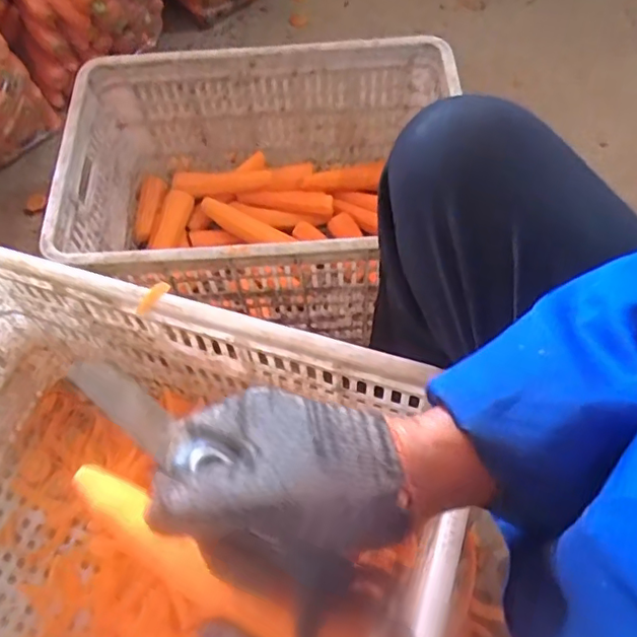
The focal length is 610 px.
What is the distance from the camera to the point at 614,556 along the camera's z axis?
23.4 cm

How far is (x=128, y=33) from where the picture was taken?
122.0 cm

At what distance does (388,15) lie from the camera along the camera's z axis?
140.1 centimetres

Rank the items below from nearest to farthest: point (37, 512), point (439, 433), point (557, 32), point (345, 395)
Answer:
point (439, 433) → point (345, 395) → point (37, 512) → point (557, 32)

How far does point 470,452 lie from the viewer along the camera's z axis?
0.957 feet

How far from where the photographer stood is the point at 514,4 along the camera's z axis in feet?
4.34

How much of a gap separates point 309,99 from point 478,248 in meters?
0.62

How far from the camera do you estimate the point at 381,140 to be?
103.1 centimetres

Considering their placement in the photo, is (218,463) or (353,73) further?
(353,73)

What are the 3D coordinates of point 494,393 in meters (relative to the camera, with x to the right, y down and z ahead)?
(0.085, 0.036, 0.294)

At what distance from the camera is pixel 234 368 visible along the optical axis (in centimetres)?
67.7

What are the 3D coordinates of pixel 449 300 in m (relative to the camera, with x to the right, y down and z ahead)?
(0.097, -0.013, 0.449)

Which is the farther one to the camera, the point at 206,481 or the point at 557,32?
the point at 557,32

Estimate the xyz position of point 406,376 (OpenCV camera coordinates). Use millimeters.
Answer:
(81, 54, 564)

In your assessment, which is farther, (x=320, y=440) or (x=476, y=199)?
(x=476, y=199)

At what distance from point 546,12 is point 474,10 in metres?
0.15

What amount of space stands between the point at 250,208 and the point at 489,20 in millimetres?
777

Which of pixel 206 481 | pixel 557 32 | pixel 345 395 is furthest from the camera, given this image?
pixel 557 32

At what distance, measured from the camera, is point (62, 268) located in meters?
0.64

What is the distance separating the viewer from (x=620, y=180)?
1.12 metres

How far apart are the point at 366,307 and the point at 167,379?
0.28m

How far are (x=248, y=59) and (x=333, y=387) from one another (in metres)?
0.54

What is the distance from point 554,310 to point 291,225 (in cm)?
70.1
